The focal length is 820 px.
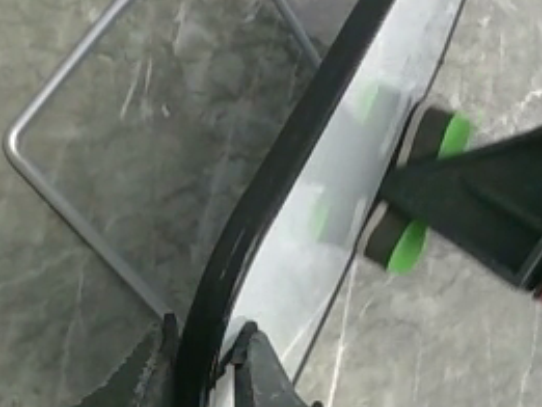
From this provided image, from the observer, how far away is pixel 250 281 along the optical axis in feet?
0.424

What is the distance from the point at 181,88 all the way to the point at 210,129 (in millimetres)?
22

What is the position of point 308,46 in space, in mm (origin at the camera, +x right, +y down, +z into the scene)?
(17, -73, 387)

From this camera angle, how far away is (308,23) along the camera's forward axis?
39.1cm

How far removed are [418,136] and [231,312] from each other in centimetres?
23.1

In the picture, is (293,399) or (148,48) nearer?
(293,399)

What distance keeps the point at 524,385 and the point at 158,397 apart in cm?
49.7

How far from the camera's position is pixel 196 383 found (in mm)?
126

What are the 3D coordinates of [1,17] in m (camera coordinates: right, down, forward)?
(-0.087, -0.059, 0.261)

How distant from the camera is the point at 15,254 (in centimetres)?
25.8

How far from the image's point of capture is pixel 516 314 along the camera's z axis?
55.2 cm

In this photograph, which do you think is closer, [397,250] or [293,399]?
[293,399]

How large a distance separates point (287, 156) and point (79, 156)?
6.51 inches

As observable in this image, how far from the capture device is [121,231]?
0.292 m

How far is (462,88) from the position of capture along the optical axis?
51.4 centimetres

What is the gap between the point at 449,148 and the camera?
0.347 m

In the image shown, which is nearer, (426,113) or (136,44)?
(136,44)

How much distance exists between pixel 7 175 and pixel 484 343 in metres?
0.350

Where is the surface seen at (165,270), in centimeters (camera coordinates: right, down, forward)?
(-4.0, 2.6, 30.7)

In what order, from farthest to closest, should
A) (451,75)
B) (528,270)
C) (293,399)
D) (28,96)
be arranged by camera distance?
(451,75) → (528,270) → (28,96) → (293,399)

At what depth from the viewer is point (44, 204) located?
268 mm

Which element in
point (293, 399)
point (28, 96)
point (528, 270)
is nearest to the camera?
point (293, 399)

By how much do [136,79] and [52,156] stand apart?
0.050 m
